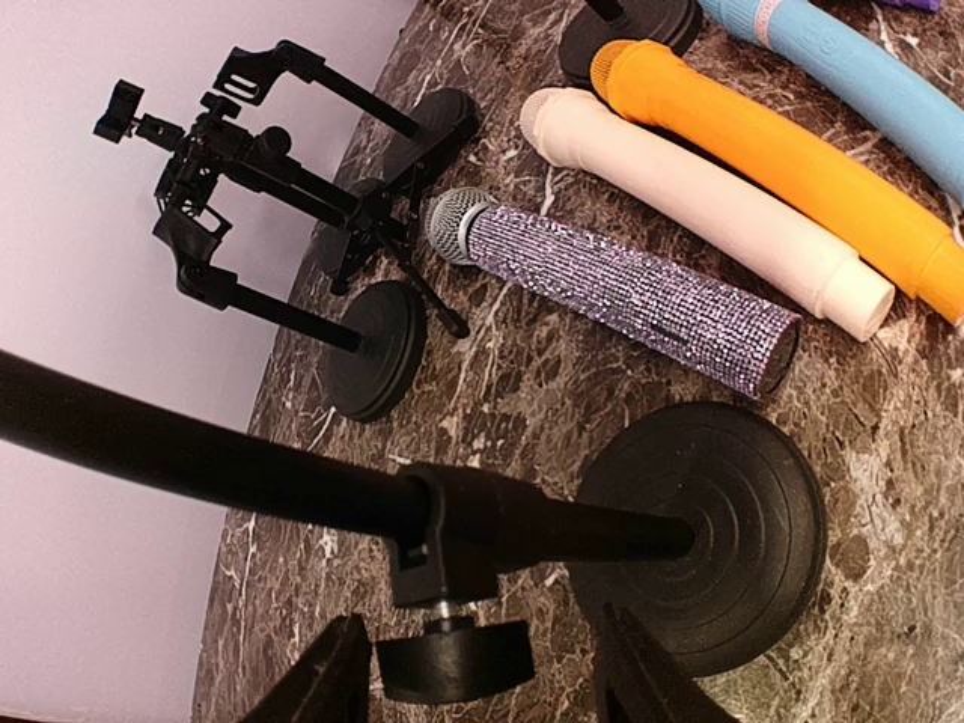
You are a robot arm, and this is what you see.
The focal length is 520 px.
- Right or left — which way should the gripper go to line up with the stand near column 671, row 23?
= right
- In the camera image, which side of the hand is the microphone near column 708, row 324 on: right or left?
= right
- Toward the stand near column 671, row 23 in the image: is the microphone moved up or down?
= up
